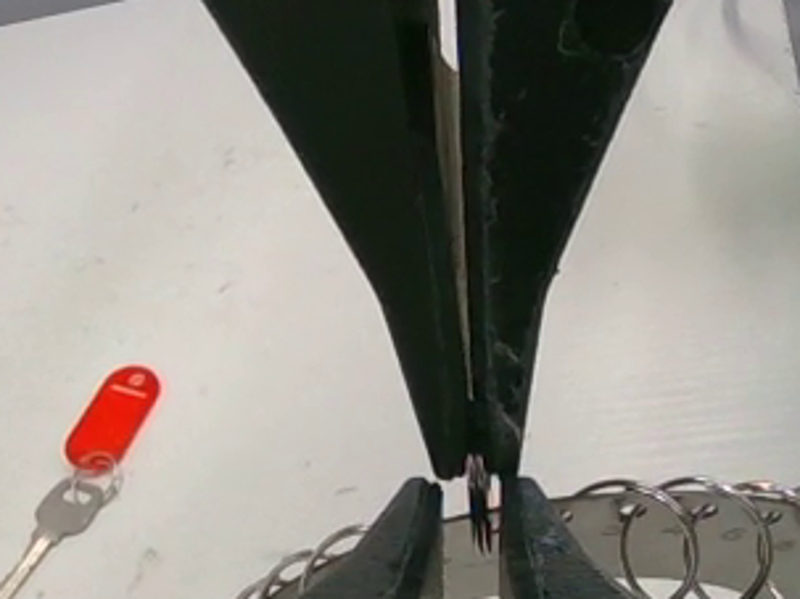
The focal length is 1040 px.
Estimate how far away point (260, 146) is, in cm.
49.1
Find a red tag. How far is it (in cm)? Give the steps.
Pixel: (122, 402)
Edge pixels: (81, 468), (146, 368)
Apparent span = sqrt((146 - 81)^2 + (468 - 368)^2) = 119 px
True span: about 4.6 cm
Distance = focal length * true span / apparent span = 1040 * 4.6 / 119 = 40.2 cm
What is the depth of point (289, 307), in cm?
41.2
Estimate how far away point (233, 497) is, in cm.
35.6
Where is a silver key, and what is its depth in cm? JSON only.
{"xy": [69, 507], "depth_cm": 37.0}
